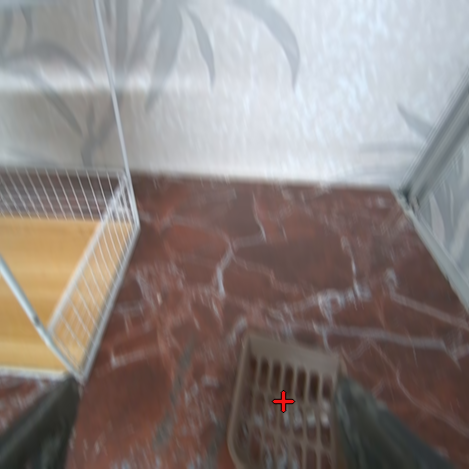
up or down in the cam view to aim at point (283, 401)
down
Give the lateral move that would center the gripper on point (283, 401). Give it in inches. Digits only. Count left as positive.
-2.8
